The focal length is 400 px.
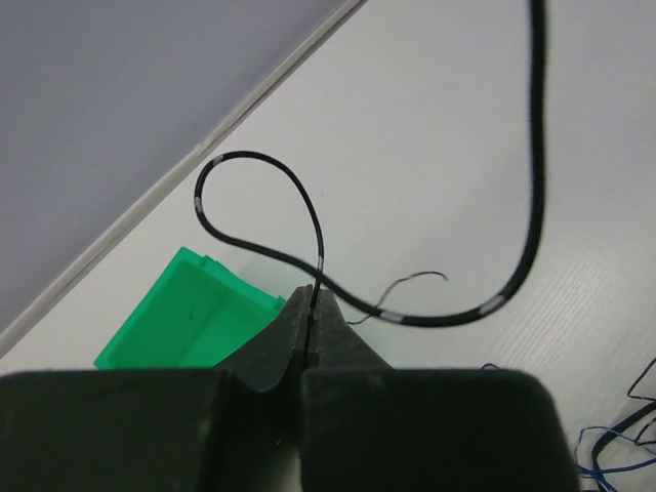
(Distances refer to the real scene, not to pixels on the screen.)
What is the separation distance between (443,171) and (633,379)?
0.734 feet

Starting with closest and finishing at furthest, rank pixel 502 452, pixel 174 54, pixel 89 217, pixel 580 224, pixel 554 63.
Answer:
pixel 502 452, pixel 580 224, pixel 554 63, pixel 174 54, pixel 89 217

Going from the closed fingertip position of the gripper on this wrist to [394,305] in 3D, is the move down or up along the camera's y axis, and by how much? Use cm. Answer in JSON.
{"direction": "down", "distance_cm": 2.9}

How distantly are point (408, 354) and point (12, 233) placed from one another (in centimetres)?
47.1

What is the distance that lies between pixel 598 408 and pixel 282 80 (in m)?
0.52

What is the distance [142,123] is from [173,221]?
13.1cm

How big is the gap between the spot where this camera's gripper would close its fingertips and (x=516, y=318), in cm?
21.2

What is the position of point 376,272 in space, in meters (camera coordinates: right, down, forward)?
(0.041, 0.018, 0.360)

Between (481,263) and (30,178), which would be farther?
(30,178)

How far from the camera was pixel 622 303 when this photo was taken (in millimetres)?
279

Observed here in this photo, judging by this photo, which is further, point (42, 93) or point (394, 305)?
point (42, 93)

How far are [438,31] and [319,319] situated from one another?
19.53 inches

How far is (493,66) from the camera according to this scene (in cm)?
42.8

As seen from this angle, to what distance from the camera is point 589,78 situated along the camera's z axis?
14.84 inches

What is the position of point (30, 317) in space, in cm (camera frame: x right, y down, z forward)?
(-39.2, 8.5, 51.8)

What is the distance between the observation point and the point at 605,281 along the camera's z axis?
0.951 feet

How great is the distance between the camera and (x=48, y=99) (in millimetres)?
422

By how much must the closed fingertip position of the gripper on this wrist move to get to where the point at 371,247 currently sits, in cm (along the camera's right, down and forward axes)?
(4.4, -2.0, 22.4)

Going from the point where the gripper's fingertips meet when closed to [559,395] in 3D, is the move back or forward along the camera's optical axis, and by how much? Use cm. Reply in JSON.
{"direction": "forward", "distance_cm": 11.8}

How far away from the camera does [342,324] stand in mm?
104

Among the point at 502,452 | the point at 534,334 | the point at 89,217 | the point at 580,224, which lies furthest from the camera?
the point at 89,217

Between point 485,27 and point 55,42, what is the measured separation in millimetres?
464

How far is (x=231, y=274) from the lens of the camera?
0.32 meters

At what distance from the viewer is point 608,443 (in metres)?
0.25

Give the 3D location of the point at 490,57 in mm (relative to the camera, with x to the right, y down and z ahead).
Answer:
(175, -212, 435)

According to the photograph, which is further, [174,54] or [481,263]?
[174,54]

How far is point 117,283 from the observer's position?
477mm
